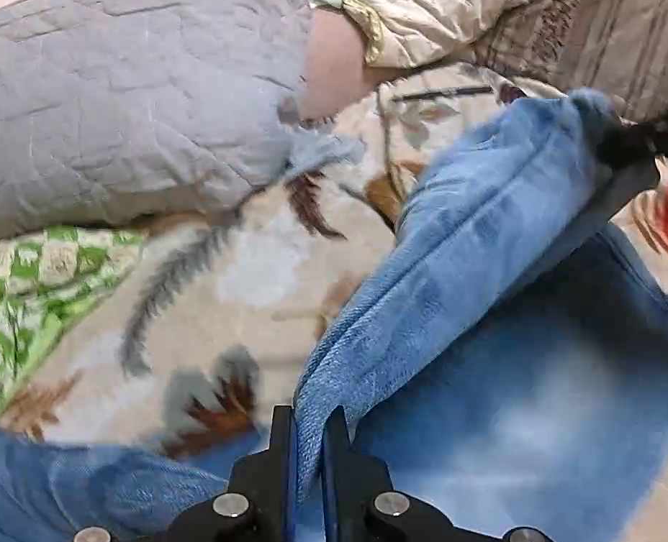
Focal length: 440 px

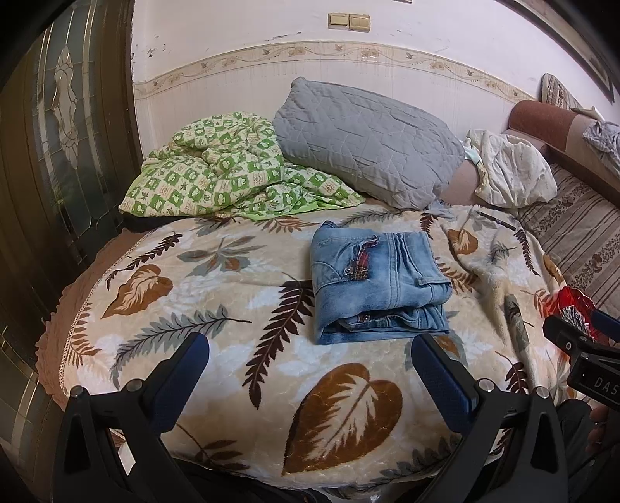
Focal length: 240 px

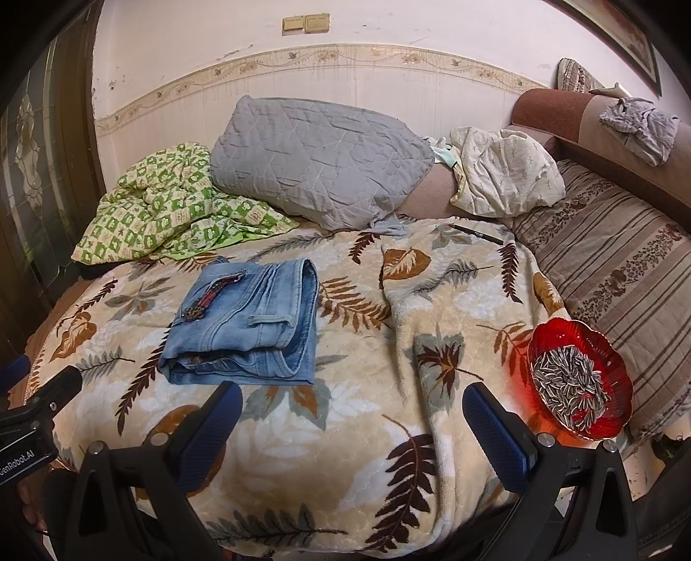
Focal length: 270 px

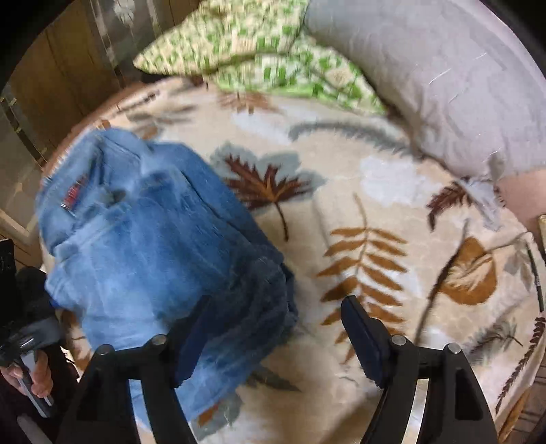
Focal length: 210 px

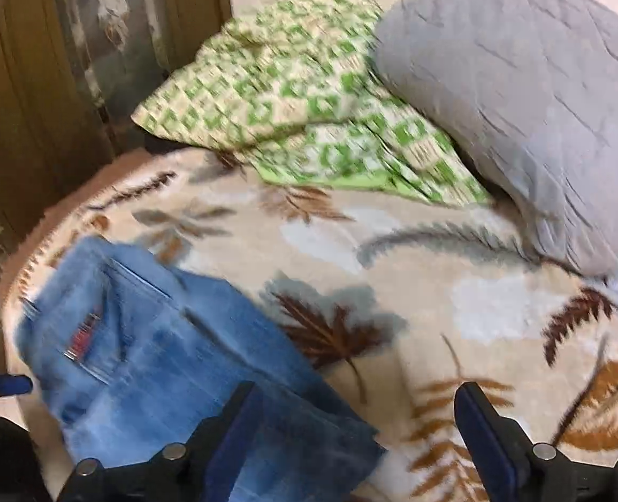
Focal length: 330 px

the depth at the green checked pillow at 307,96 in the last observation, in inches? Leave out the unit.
17.3
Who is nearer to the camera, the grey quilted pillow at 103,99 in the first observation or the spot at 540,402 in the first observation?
spot at 540,402 in the first observation
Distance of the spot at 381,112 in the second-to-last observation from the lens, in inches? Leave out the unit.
11.5
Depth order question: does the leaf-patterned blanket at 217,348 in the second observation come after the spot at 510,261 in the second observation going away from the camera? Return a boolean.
False
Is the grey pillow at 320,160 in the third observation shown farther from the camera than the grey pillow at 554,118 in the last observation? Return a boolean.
True
